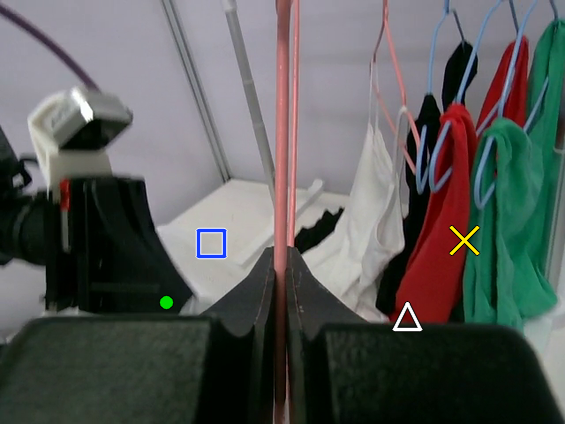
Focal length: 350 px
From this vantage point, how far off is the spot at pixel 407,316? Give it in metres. About 0.464 m.
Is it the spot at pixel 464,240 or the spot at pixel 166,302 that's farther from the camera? The spot at pixel 464,240.
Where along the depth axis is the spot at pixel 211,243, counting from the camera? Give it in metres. About 0.839 m.
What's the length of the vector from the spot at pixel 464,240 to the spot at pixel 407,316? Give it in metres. About 0.172 m.
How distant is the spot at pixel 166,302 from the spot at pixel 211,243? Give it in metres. About 0.597 m.
